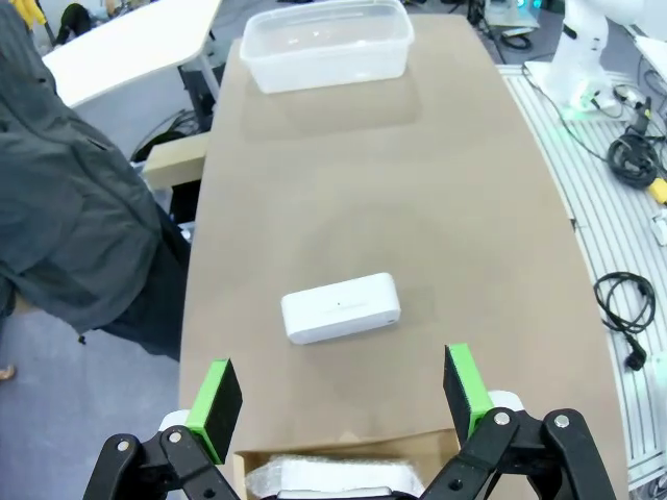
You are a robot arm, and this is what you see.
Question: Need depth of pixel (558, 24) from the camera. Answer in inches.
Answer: 88.9 inches

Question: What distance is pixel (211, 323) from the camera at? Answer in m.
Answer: 0.505 metres

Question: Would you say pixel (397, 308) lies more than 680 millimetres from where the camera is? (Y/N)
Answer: N

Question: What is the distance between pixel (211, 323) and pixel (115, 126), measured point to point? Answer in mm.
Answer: 2343 millimetres

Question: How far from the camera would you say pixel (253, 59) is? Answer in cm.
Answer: 61.3 centimetres

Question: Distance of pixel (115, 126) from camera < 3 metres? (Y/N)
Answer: Y

